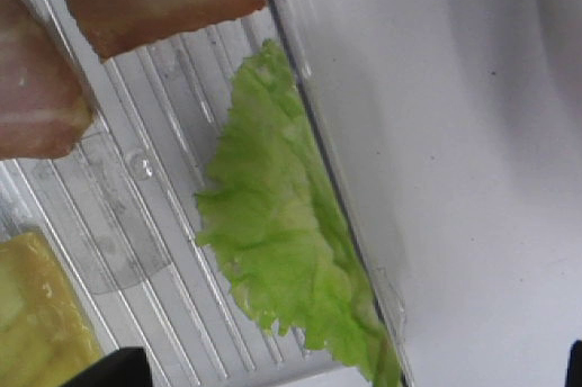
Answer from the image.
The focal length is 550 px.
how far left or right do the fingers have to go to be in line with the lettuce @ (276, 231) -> 1.0 inches left
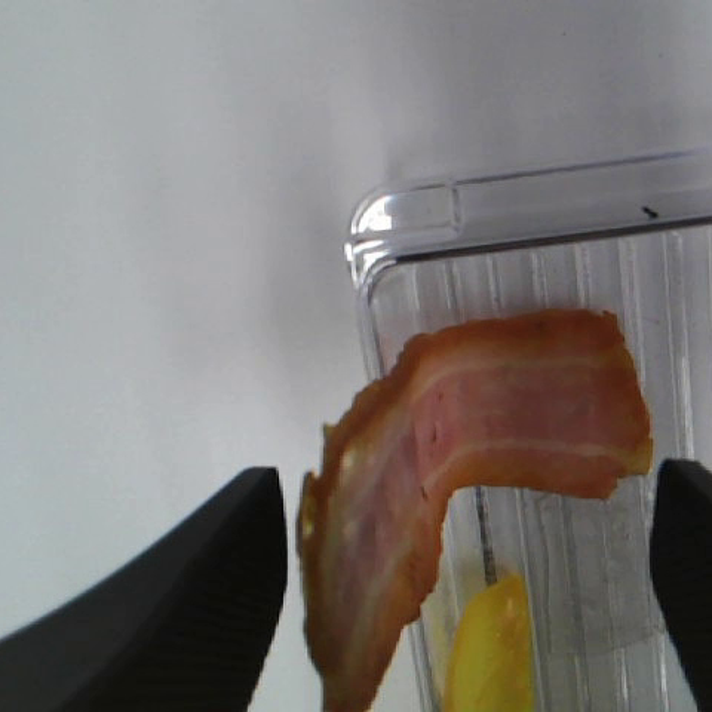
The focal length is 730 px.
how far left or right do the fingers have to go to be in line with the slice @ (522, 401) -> 0.6 inches right
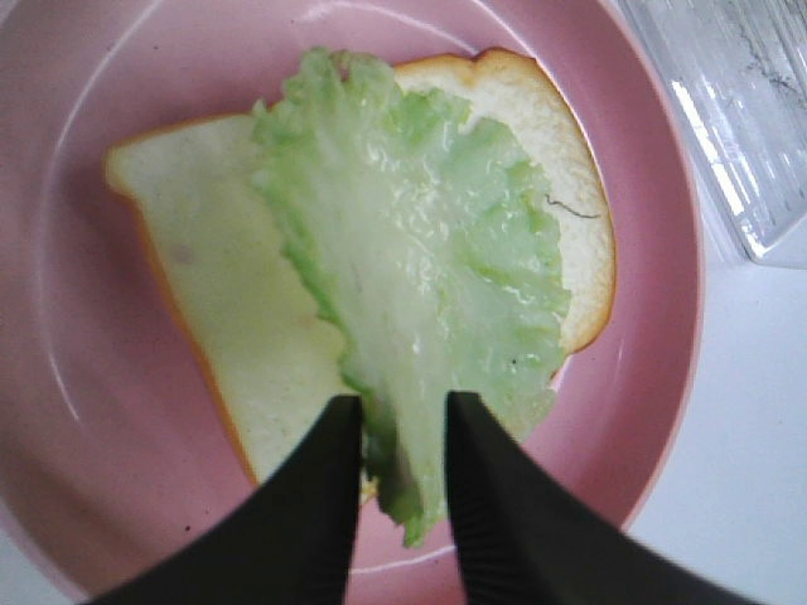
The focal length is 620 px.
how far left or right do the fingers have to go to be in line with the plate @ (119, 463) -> 2.7 inches left
